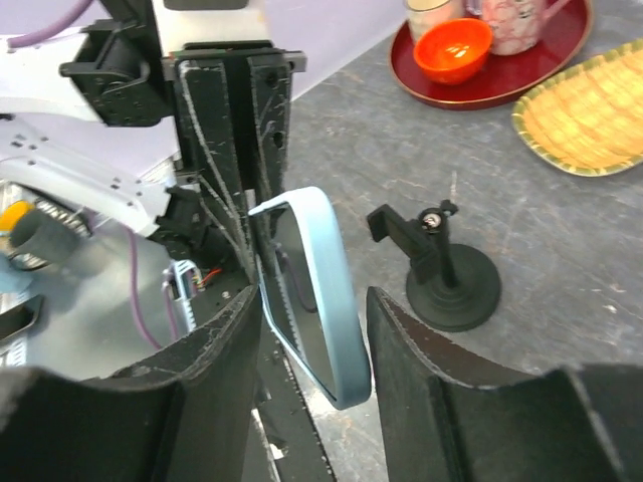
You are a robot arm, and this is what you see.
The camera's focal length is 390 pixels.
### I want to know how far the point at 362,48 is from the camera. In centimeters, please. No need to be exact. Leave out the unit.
77

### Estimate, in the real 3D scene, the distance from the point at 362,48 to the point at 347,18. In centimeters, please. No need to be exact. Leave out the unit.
6

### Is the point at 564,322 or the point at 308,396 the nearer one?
point at 564,322

